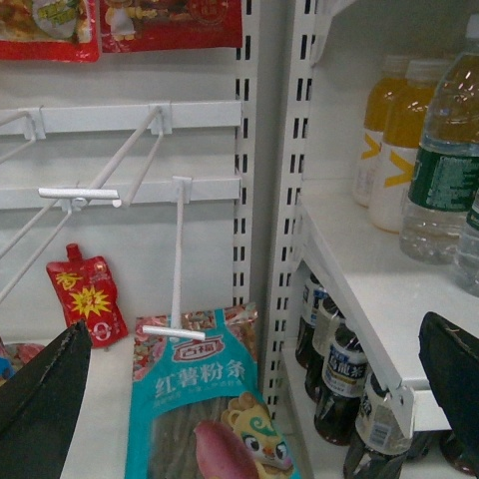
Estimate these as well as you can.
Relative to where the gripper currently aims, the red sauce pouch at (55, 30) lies 0.174 m left and 0.056 m up.
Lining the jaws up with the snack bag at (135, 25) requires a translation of 0.092 m left and 0.060 m up.
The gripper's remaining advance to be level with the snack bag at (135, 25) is 0.397 m.
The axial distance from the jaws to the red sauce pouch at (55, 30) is 0.396 m.
